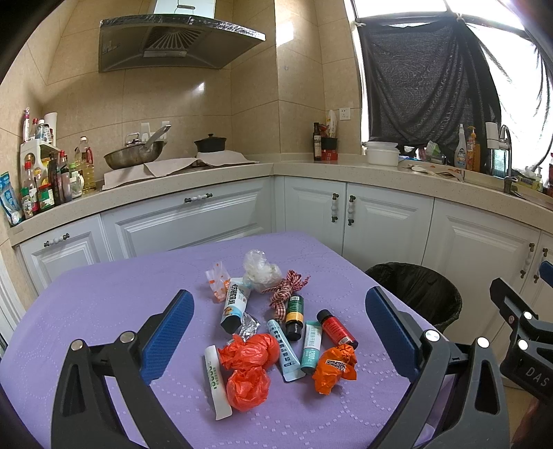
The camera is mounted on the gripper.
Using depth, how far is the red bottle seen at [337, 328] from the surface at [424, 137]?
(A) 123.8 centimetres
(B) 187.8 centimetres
(A) 123.8 centimetres
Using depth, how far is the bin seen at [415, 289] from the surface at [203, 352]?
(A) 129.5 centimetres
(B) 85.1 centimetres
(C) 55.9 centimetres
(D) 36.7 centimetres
(C) 55.9 centimetres
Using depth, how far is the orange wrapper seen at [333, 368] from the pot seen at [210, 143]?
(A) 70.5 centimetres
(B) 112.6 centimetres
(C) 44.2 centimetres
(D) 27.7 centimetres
(B) 112.6 centimetres
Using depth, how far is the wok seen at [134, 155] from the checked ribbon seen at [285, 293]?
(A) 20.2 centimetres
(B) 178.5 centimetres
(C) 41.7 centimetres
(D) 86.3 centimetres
(D) 86.3 centimetres
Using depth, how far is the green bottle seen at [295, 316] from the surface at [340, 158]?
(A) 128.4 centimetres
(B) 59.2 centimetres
(A) 128.4 centimetres
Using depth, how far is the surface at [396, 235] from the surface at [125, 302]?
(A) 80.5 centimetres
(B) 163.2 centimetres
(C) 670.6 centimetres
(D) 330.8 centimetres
(A) 80.5 centimetres
